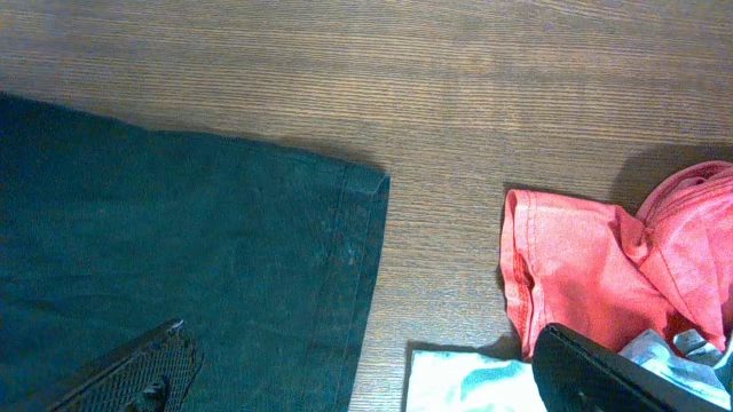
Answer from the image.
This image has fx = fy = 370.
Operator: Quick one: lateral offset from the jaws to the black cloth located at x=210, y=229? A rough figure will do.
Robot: The lateral move that lines the hand up with the black cloth located at x=210, y=229 is 10cm to the left.
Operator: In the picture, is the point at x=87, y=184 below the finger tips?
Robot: No.
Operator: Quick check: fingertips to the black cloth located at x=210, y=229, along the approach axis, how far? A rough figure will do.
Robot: Depth-wise, along the approach, the black cloth located at x=210, y=229 lies in front of the fingers by 15cm.
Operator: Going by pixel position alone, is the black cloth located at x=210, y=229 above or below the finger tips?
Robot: In the frame, the black cloth located at x=210, y=229 is above the finger tips.
